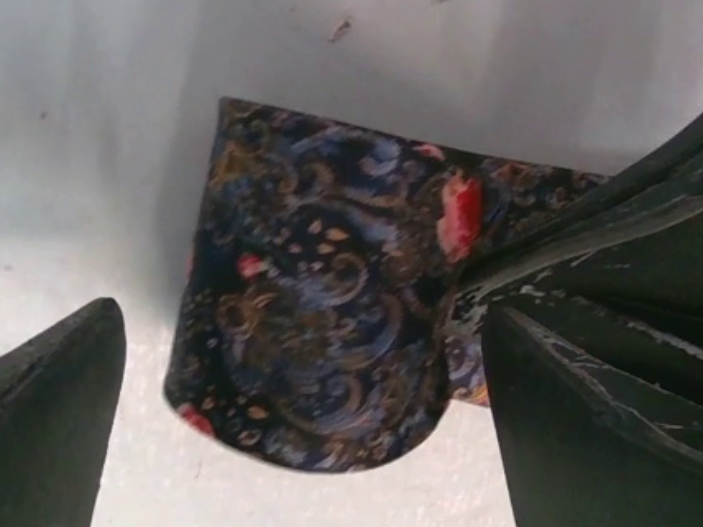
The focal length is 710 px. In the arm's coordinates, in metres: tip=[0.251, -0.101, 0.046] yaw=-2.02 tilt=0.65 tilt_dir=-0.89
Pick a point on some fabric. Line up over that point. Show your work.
Fabric: at (326, 362)
Where the gripper would land: (297, 320)
Gap right in the picture: about 0.000 m
Gap up in the picture: about 0.000 m
Picture right, in the arm's axes = (cos(yaw), sin(yaw)) = (cos(-2.02), sin(-2.02)) = (-0.434, -0.901)
Picture up, in the arm's axes = (-sin(yaw), cos(yaw)) = (0.901, -0.434)
Move = gap right * picture right + gap up * picture up = 0.000 * (-0.434, -0.901) + 0.000 * (0.901, -0.434) = (0.000, 0.000) m
Goal = tip + move = (0.251, -0.101) + (0.000, 0.000) = (0.251, -0.101) m
Distance to move = sqrt(0.000^2 + 0.000^2) = 0.000 m
Lined up before the move (within 0.02 m)? 0.000 < 0.02, so yes
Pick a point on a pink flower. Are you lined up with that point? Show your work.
Pink flower: at (460, 222)
Where the gripper would land: (297, 320)
Gap right in the picture: about 0.029 m
Gap up in the picture: about 0.024 m
Picture right, in the arm's axes = (cos(yaw), sin(yaw)) = (cos(-2.02), sin(-2.02)) = (-0.434, -0.901)
Picture up, in the arm's axes = (-sin(yaw), cos(yaw)) = (0.901, -0.434)
Move = gap right * picture right + gap up * picture up = 0.029 * (-0.434, -0.901) + 0.024 * (0.901, -0.434) = (0.009, -0.037) m
Goal = tip + move = (0.251, -0.101) + (0.009, -0.037) = (0.260, -0.138) m
Distance to move = sqrt(0.009^2 + (-0.037)^2) = 0.038 m
Lined up (within 0.02 m)? 0.038 >= 0.02, so no
